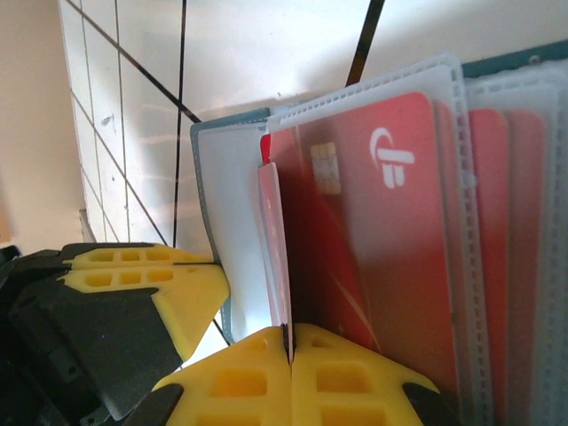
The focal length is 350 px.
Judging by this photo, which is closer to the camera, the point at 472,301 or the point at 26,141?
the point at 472,301

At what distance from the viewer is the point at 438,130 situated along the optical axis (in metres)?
0.061

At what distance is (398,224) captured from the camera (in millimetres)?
71

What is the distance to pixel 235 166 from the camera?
0.428 ft

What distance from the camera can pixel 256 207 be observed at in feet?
0.415

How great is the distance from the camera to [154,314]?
132mm

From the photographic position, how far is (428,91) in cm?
6.3

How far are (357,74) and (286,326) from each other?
0.063 metres

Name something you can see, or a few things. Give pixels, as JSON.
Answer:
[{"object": "clear flexible sleeves", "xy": [231, 204]}]

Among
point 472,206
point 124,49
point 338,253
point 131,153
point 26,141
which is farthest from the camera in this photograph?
point 26,141

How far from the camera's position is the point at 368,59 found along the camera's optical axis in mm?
80

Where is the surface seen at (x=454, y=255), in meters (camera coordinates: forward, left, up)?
(0.064, -0.031, -0.007)

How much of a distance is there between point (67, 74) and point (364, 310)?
46.3 centimetres

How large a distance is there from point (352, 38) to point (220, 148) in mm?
70

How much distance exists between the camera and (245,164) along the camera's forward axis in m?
0.126

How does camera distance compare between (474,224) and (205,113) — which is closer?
(474,224)

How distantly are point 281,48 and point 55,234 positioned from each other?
0.624 meters

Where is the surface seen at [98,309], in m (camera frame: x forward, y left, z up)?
(0.124, 0.066, -0.033)
